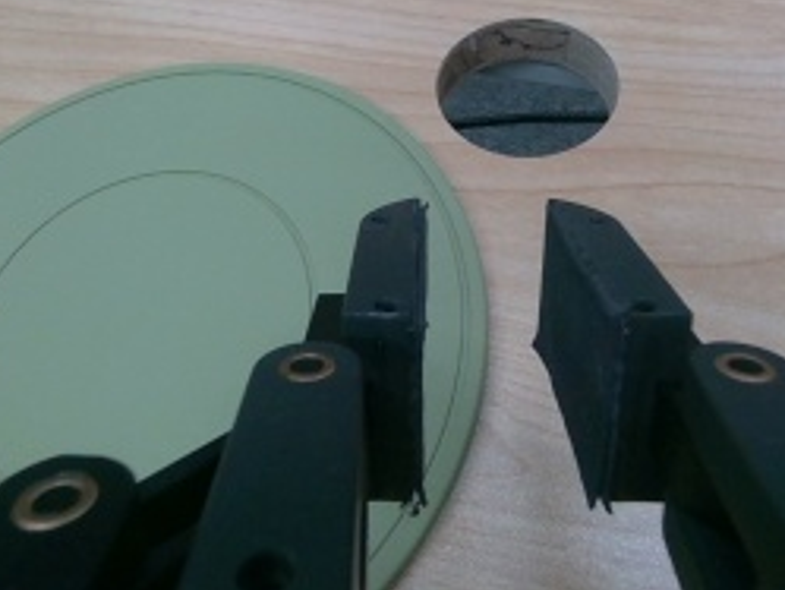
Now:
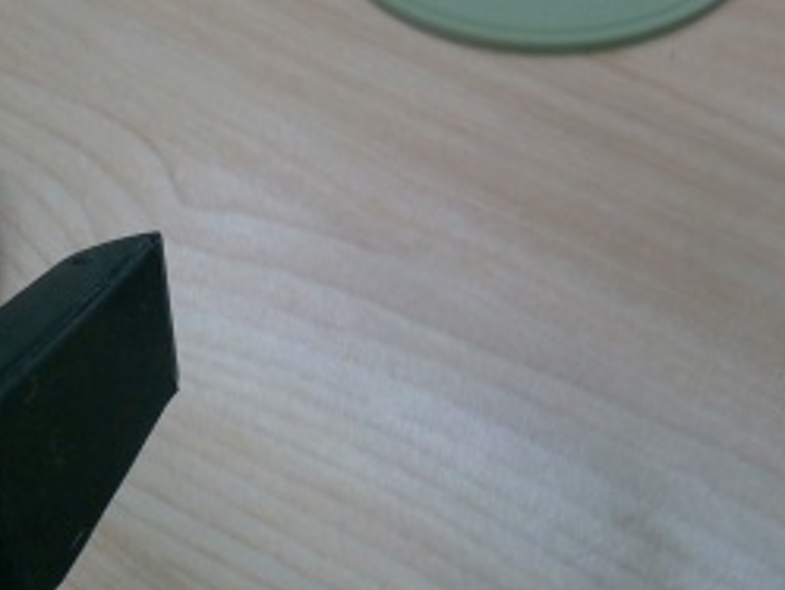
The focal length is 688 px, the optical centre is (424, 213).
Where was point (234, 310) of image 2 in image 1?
out of view
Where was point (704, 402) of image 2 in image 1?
out of view
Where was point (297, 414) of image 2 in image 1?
out of view
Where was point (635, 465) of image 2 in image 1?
out of view
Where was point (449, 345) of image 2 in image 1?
out of view
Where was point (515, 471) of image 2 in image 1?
out of view
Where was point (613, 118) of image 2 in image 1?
out of view
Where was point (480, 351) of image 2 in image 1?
out of view
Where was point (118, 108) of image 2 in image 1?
out of view
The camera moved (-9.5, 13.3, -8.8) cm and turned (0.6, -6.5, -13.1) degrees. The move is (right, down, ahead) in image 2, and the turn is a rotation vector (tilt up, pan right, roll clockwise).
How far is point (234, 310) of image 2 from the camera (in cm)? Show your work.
Match in image 1: out of view, so can't triangulate
Depth ≈ 17.7 cm
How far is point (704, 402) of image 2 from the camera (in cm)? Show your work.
Match in image 1: out of view, so can't triangulate
Depth ≈ 15.7 cm
